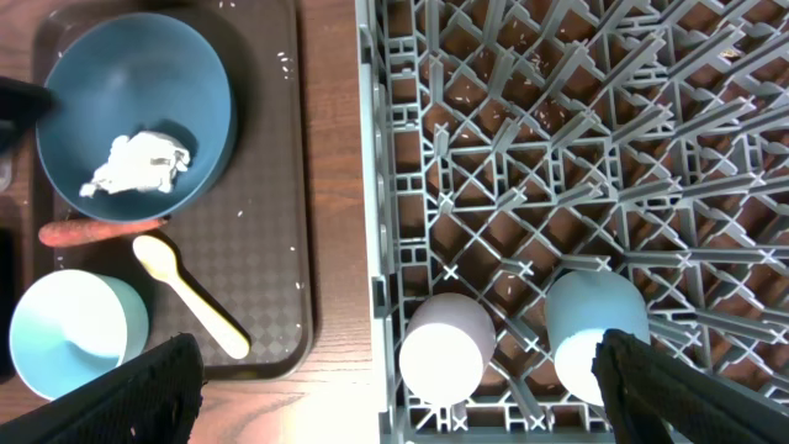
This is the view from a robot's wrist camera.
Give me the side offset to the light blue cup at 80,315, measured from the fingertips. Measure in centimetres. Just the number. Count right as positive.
-31.9

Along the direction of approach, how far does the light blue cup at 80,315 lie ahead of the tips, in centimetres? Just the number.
25.4

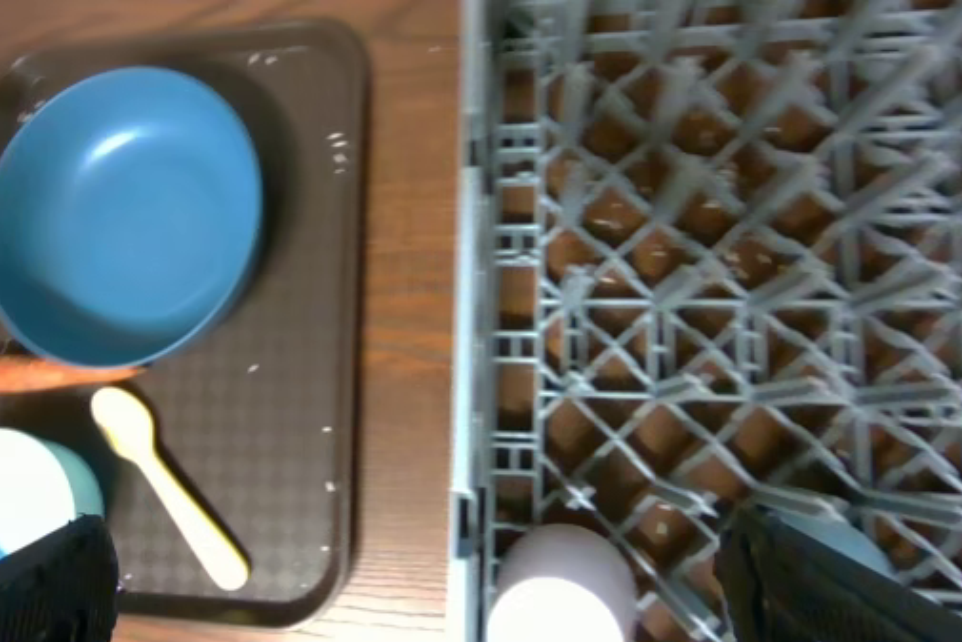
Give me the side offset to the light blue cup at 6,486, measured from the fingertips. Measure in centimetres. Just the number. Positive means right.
-27.6

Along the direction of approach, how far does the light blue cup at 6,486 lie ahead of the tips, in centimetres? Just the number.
26.7

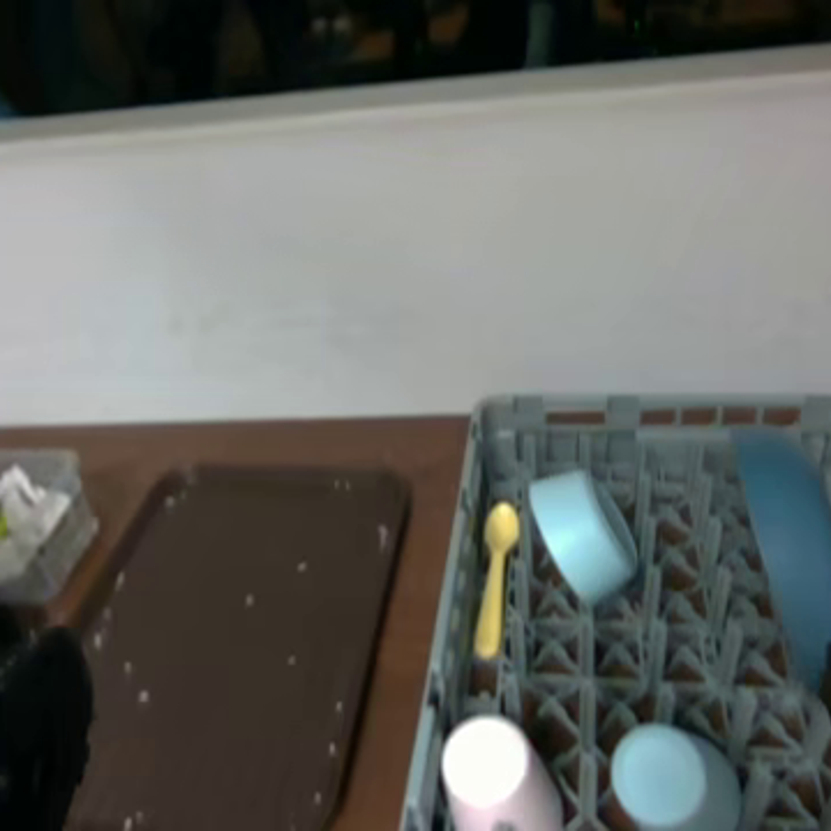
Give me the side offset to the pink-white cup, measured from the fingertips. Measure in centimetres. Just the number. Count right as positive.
2.9

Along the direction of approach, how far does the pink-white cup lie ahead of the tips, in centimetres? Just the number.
25.8

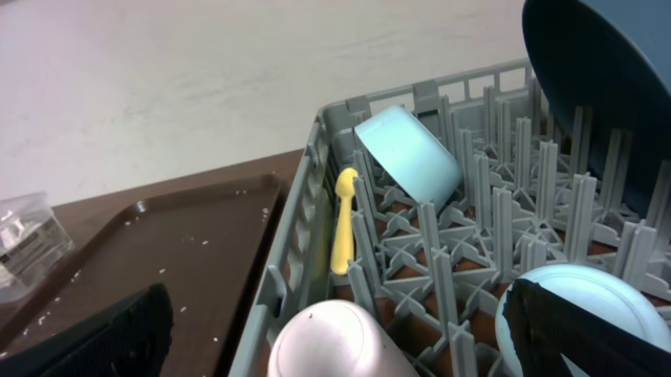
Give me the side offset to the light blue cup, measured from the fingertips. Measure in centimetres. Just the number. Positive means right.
6.2

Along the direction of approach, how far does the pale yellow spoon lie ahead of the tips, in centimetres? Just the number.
21.1

